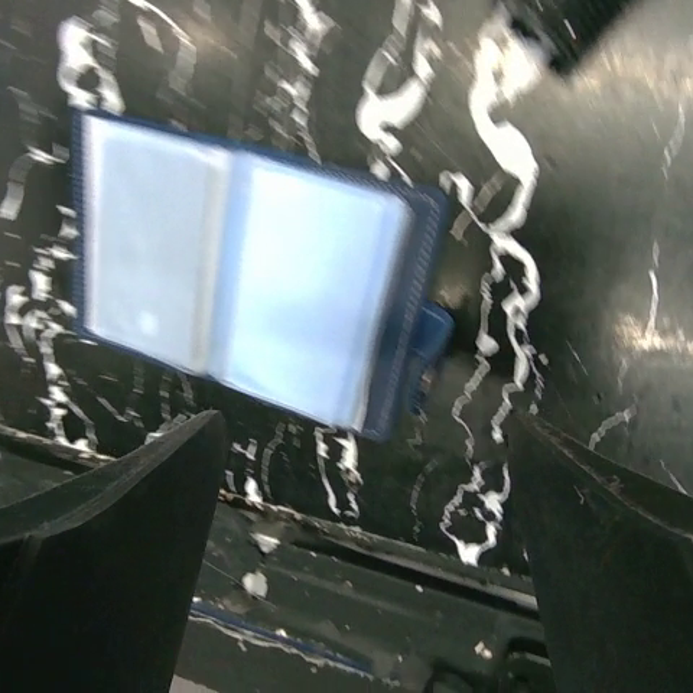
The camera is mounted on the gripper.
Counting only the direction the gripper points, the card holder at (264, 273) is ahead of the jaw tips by 3.3 in.
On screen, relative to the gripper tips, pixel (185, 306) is higher.
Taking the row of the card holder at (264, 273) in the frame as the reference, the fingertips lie below it.
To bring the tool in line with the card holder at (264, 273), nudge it left.
